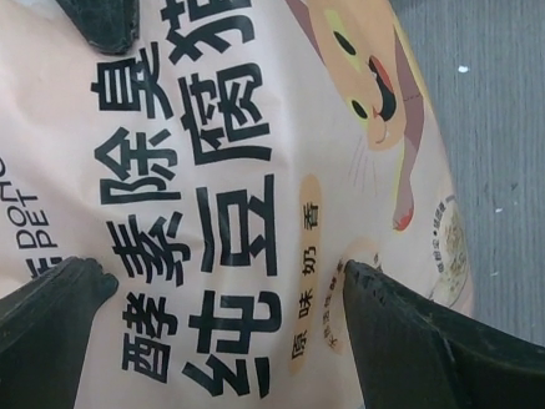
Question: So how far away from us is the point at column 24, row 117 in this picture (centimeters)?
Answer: 12.9 cm.

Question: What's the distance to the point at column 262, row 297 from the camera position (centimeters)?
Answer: 13.3 cm.

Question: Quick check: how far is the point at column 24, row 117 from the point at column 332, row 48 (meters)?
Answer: 0.094 m.

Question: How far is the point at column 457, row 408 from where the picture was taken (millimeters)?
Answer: 80 mm.

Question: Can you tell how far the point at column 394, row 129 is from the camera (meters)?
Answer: 0.180 m.

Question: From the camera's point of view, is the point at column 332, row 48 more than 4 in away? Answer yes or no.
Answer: Yes.

